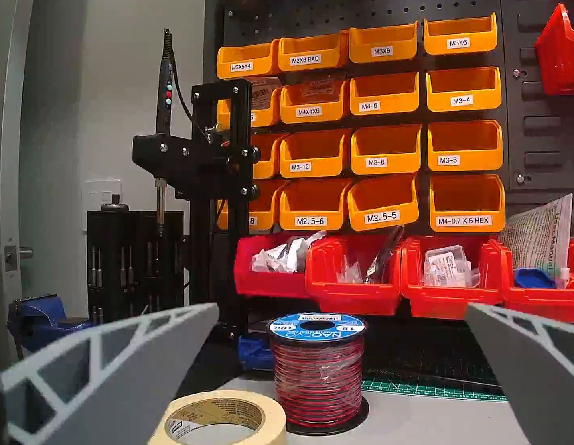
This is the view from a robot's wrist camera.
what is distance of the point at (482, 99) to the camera 44.0 centimetres
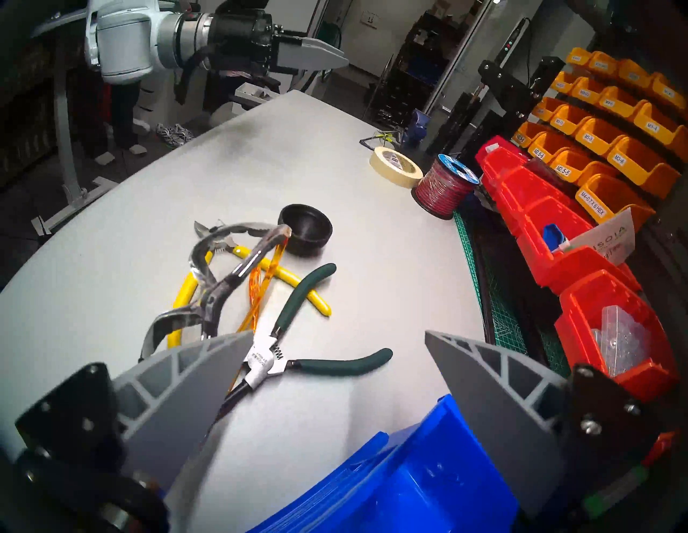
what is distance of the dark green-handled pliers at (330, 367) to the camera 19.5 centimetres
